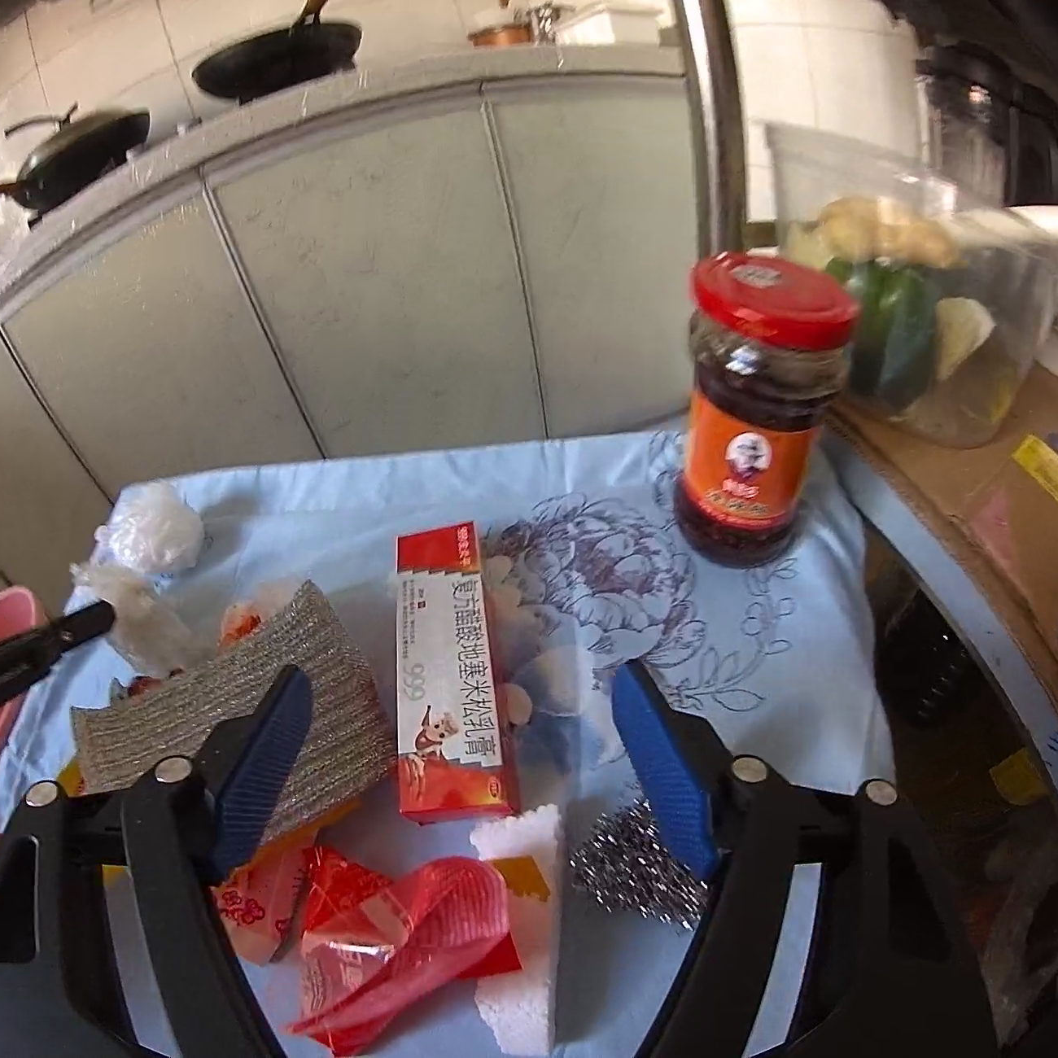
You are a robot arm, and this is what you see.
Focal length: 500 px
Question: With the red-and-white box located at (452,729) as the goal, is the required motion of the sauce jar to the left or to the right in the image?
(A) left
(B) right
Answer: (A)

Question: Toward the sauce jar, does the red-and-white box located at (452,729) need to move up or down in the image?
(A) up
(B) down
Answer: (A)

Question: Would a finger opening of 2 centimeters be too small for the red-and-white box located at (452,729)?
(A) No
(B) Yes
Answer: (B)

